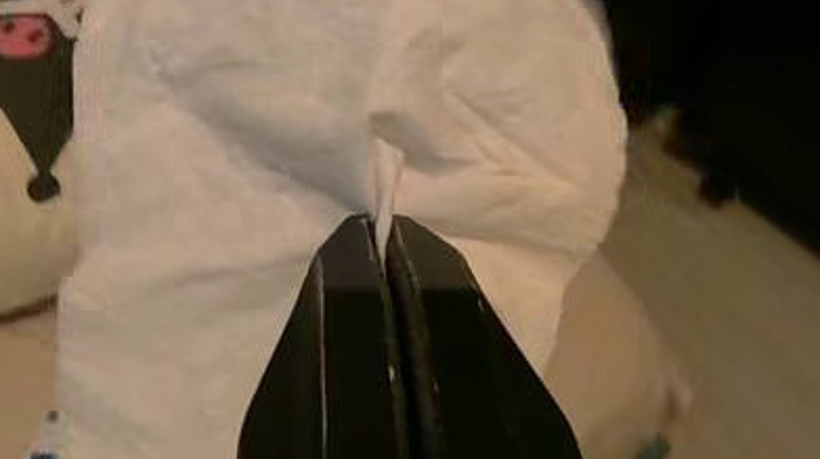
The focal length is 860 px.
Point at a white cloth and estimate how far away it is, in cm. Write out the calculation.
Location: (311, 53)
Endpoints: (80, 174), (612, 206)
Span in pixels = √((612 - 80)² + (206 - 174)²) = 533 px
Real span ≈ 8.7 cm
Depth = focal length · real span / span in pixels = 860 · 8.7 / 533 = 14.0 cm
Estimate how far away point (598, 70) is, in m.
0.143
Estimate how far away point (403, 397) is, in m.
0.077
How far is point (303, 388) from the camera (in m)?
0.078
